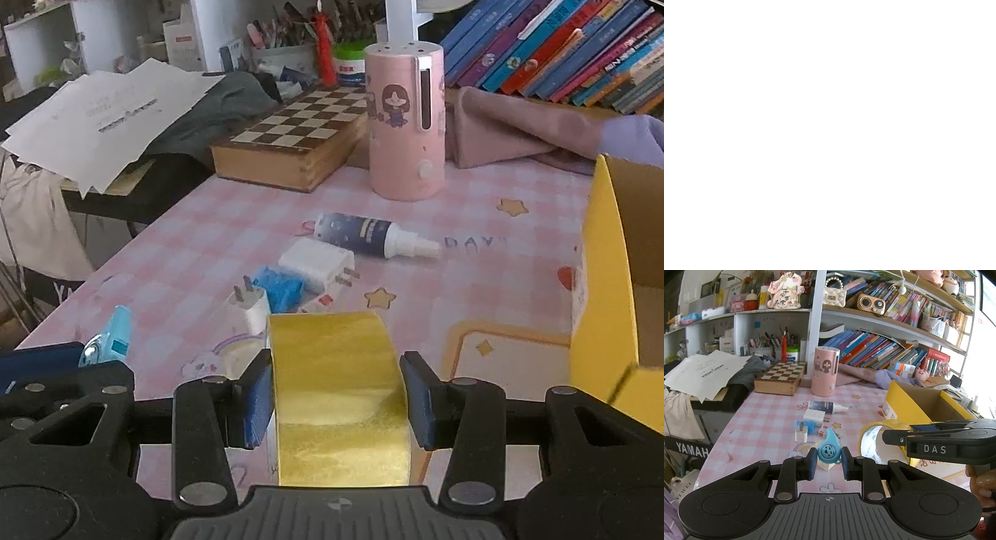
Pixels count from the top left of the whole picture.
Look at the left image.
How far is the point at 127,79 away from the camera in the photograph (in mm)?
750

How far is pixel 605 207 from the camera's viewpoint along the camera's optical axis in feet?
0.888

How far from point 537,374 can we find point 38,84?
1463 mm

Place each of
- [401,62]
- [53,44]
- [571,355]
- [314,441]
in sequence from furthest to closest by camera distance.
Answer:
[53,44] > [401,62] > [571,355] > [314,441]

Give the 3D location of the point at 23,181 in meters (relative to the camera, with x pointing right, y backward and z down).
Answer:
(-0.522, -0.634, -0.145)

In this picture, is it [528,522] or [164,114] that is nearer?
[528,522]

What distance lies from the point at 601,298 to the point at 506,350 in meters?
0.097

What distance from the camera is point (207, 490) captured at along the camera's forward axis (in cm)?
5.8

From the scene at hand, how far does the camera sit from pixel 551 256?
398mm

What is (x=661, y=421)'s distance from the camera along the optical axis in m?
0.165

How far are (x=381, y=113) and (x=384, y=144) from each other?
0.035m

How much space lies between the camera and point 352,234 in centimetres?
41.0

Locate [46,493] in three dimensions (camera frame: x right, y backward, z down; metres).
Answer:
(-0.041, -0.050, 0.032)

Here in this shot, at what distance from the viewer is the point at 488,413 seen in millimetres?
80

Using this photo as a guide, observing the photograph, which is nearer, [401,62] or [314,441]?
[314,441]

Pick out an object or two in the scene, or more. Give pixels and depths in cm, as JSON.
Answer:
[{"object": "yellow tape roll", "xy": [336, 396], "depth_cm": 11.8}]

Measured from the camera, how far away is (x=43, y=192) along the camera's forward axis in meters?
0.626

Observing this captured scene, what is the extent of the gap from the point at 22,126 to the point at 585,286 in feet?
2.941
